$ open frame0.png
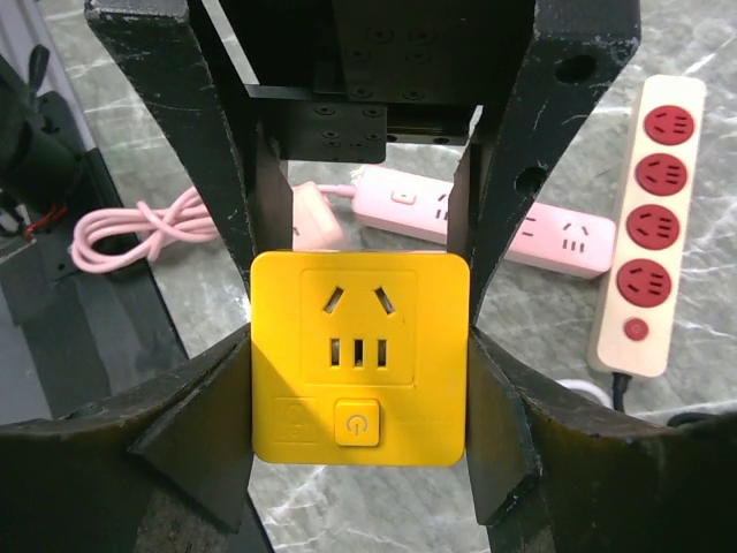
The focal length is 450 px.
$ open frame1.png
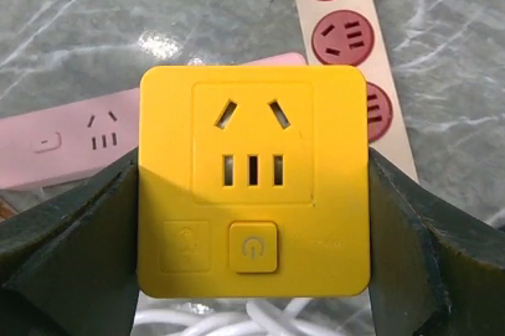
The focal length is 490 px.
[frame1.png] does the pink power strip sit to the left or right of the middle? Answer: left
